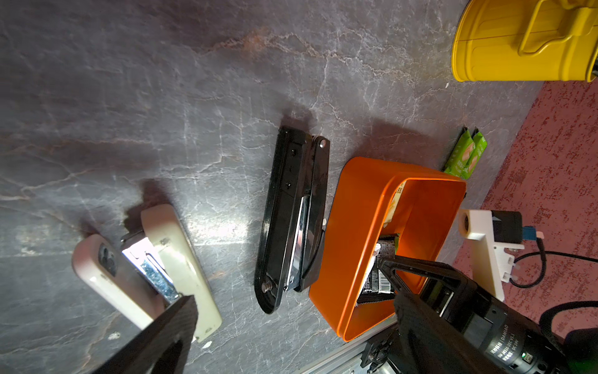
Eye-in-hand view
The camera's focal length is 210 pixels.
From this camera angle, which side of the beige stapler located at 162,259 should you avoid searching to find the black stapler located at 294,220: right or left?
left

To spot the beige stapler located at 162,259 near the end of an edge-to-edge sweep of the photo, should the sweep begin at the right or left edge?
right

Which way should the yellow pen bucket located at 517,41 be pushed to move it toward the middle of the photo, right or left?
left

